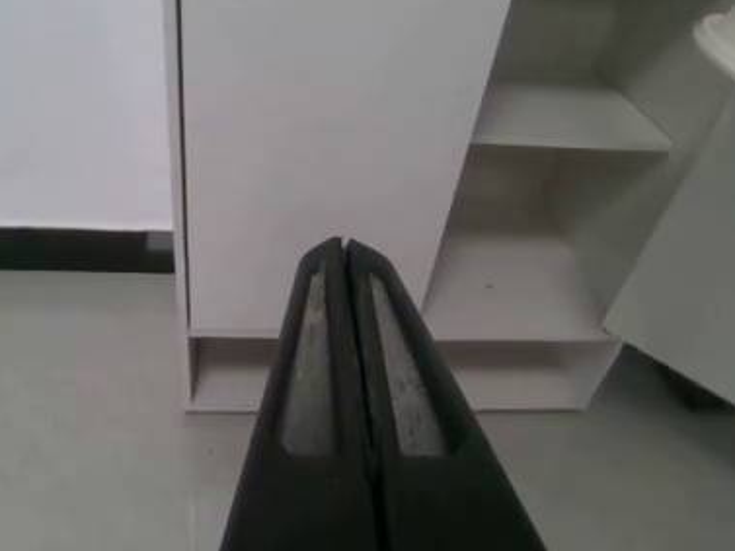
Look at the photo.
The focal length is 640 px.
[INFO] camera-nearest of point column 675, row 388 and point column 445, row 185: point column 445, row 185
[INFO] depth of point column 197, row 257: 24.5 in
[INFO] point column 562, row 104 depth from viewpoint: 30.0 in
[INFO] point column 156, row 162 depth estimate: 33.1 in
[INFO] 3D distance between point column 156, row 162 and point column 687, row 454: 32.5 in
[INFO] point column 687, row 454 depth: 35.2 in
